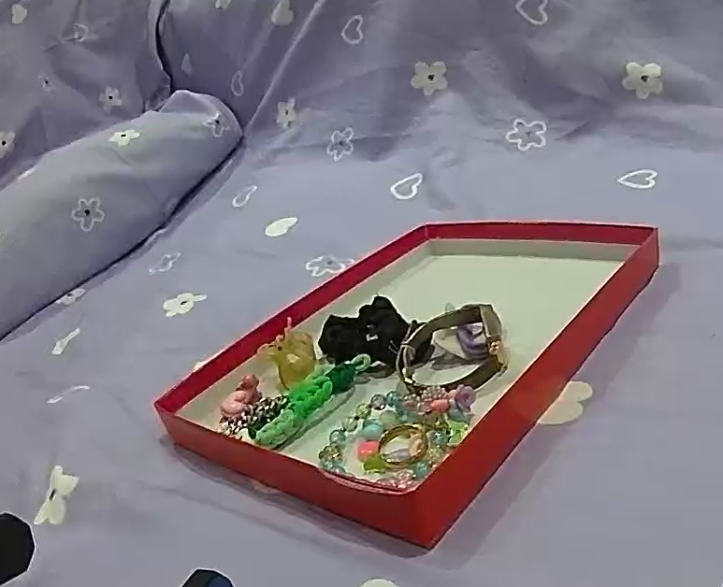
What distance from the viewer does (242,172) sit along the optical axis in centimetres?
81.1

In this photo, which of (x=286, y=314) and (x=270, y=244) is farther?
(x=270, y=244)

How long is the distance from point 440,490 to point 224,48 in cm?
83.4

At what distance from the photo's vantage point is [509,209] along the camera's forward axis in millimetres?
510

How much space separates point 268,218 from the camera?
667 millimetres

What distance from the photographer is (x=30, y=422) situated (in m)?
0.401

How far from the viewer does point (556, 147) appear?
0.558 m

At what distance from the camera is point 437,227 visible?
1.645 ft

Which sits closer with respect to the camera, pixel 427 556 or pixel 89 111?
pixel 427 556

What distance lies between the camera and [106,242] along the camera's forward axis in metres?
0.708

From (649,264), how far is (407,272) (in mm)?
195

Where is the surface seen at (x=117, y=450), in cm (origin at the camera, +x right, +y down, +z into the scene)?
(-15.6, 8.9, 33.0)

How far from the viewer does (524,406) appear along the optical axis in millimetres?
239

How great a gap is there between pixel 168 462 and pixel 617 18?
0.590 meters

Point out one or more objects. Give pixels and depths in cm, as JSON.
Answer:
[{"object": "shallow red tray", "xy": [404, 509], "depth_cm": 19.1}]

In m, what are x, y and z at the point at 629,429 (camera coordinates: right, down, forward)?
(0.116, 0.057, 0.225)

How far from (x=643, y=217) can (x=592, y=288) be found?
10.7 cm

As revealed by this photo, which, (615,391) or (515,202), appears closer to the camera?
(615,391)
